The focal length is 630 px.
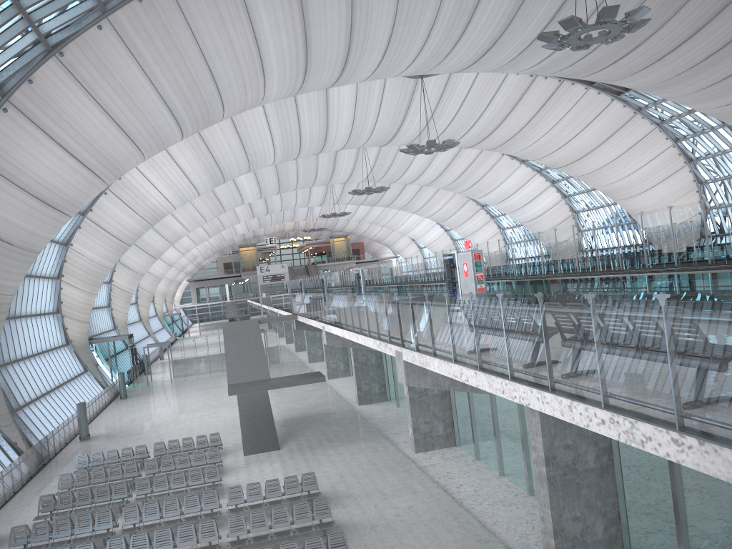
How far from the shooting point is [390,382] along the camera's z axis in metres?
32.0

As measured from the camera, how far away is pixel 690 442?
471 cm

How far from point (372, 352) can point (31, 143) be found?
18.1 m

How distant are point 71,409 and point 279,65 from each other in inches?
906

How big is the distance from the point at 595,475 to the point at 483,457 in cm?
772

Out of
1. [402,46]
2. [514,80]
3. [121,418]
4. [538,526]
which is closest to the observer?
[538,526]

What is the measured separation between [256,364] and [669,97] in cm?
3005

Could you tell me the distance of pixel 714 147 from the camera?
46744 mm

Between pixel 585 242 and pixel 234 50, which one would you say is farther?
pixel 234 50

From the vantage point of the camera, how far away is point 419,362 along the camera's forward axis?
1137cm

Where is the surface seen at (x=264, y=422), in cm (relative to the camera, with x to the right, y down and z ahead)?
(-433, 632, 2713)

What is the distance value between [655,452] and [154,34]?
22662mm

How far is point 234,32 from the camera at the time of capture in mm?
24437

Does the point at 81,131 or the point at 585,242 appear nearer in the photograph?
the point at 585,242

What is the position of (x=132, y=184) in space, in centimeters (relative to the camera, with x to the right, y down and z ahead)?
(-1504, -578, 4084)

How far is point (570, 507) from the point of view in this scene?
517 inches

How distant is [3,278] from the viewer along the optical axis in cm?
2617

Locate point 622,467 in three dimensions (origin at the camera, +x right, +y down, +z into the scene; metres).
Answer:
(5.32, 4.00, 13.13)

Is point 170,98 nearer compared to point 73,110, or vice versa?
point 73,110

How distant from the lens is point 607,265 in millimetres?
16048

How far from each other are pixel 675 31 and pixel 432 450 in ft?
77.2

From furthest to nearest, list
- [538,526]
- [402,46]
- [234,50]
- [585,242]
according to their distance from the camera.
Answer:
1. [402,46]
2. [234,50]
3. [585,242]
4. [538,526]

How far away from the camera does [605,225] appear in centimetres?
1595
